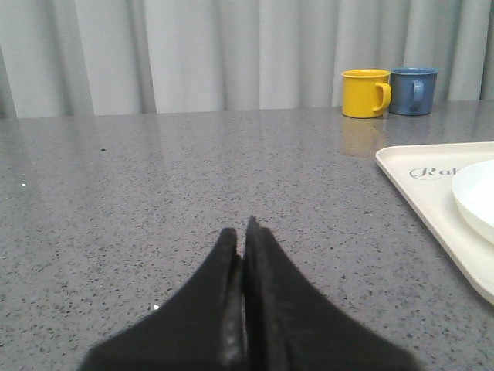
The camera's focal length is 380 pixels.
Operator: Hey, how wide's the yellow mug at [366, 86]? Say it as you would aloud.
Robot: seven centimetres
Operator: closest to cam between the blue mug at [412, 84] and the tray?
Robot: the tray
